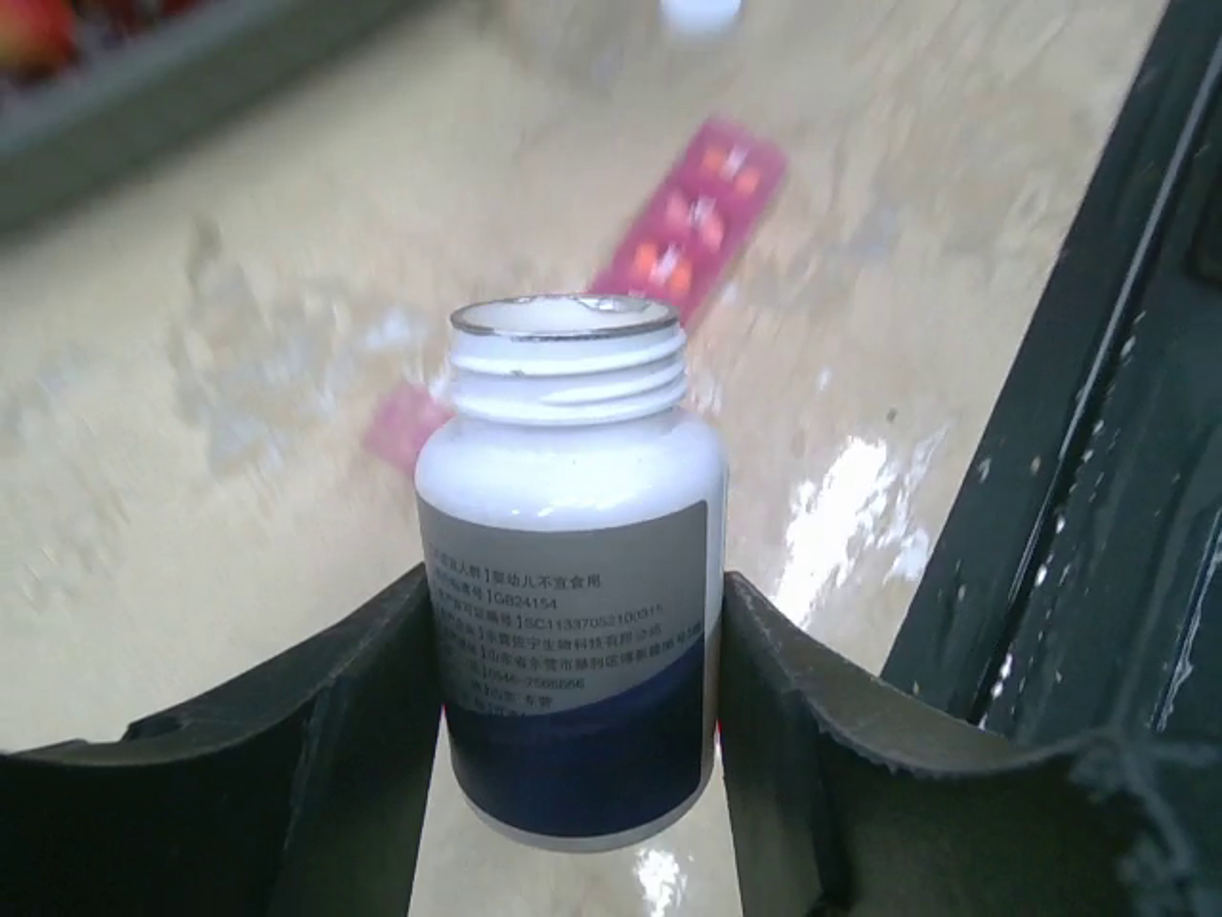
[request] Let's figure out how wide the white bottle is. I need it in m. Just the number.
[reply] 0.046
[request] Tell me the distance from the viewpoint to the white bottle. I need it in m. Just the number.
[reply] 0.100
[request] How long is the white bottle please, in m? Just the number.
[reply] 0.088
